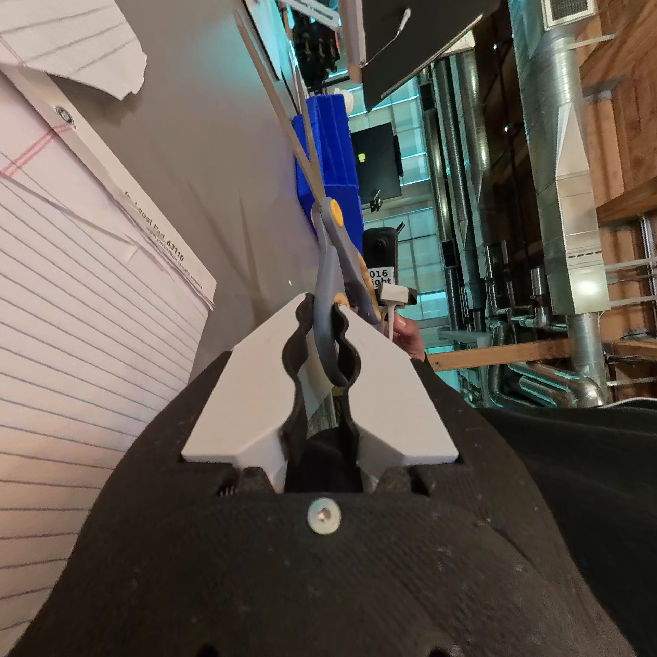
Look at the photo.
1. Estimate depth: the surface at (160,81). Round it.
7 in
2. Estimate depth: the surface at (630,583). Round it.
5 in
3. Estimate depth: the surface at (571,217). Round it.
90 in
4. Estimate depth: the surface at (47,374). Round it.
3 in
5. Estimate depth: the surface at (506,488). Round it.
2 in
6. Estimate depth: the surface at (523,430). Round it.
10 in
